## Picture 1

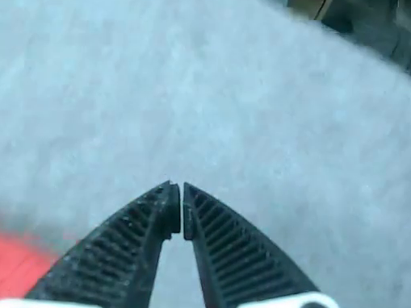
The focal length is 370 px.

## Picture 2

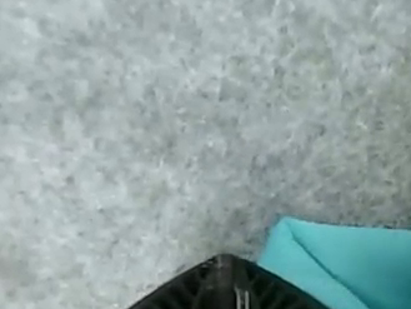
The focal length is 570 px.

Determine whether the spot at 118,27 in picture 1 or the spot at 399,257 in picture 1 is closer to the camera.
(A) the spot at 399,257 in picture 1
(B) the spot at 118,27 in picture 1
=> A
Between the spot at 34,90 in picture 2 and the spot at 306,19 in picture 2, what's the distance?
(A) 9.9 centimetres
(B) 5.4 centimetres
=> B
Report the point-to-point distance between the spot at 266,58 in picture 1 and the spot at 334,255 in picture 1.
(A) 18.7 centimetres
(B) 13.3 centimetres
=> B
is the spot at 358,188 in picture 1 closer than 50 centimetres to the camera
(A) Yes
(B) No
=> A
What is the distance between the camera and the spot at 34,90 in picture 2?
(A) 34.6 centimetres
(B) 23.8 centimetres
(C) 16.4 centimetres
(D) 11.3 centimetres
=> D
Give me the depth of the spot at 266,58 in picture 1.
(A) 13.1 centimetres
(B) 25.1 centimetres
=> B
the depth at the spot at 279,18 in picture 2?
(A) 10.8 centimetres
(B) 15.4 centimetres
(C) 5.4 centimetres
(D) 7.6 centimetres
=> A
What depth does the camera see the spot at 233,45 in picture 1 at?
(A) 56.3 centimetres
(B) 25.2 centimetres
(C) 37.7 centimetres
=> B
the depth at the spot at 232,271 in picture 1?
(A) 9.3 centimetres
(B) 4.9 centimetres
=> A
